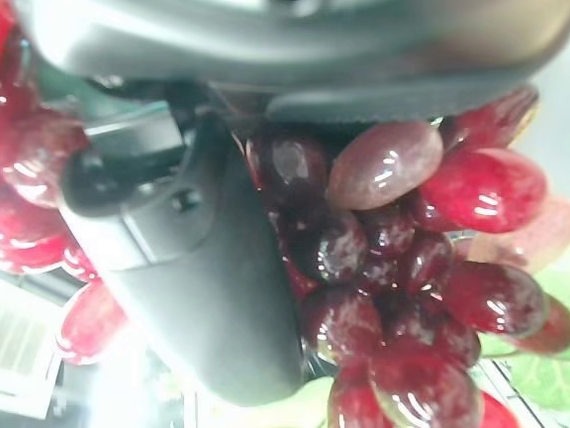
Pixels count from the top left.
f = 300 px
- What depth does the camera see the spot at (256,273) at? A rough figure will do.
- 6 cm
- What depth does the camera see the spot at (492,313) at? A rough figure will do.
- 8 cm
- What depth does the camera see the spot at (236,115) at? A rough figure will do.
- 6 cm
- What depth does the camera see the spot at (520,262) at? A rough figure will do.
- 9 cm
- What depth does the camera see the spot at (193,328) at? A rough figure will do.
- 6 cm
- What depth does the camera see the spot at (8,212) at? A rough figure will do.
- 8 cm
